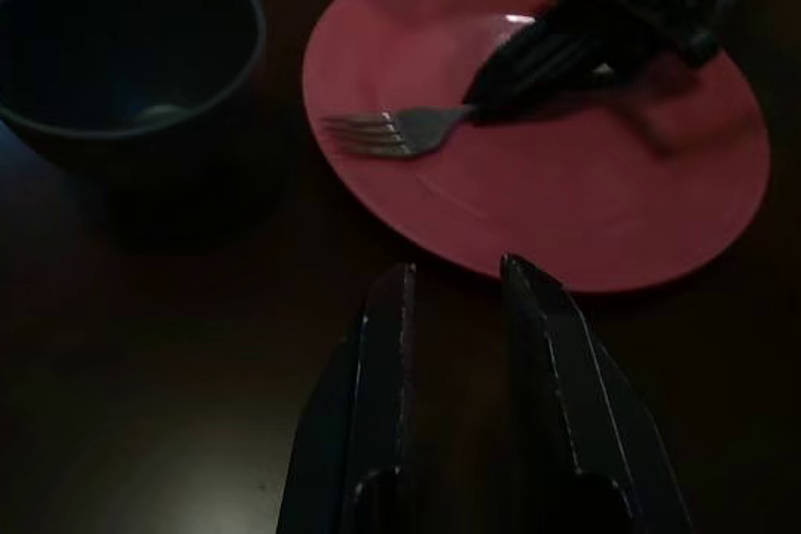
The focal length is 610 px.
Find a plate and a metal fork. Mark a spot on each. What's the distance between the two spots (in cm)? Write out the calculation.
Plate: at (621, 189), depth ≈ 26.3 cm
Metal fork: at (410, 133), depth ≈ 26.8 cm
Gap across the image ≈ 9.5 cm
Depth gap = 26.8 - 26.3 = 0.5 cm
Straight-line distance = sqrt(gap across the image^2 + depth gap^2) = sqrt(9.5^2 + 0.5^2) = 9.5 cm
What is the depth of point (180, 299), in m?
0.220
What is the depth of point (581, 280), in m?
0.226
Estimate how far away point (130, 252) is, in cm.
23.3
